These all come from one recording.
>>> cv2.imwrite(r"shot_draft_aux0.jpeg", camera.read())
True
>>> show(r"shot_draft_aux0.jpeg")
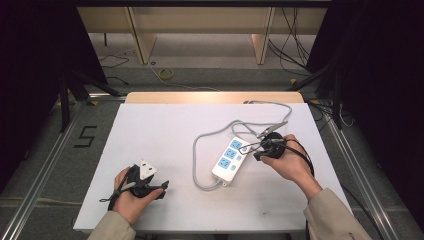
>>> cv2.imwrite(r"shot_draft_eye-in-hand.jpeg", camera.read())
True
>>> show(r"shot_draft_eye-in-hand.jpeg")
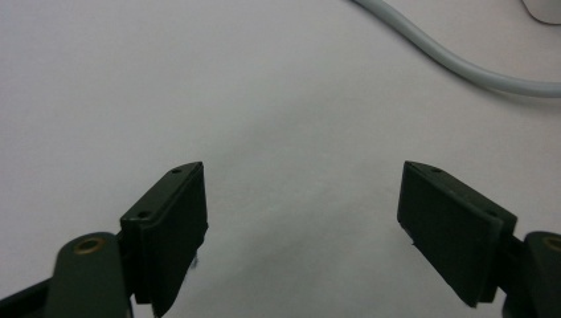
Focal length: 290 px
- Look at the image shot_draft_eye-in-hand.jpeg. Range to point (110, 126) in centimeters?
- Around 18.7 centimetres.
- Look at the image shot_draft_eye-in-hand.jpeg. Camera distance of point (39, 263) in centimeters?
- Around 15.3 centimetres.
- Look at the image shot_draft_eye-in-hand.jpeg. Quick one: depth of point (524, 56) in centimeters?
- Around 17.3 centimetres.
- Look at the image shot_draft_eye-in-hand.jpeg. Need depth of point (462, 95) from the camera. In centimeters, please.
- Around 17.0 centimetres.
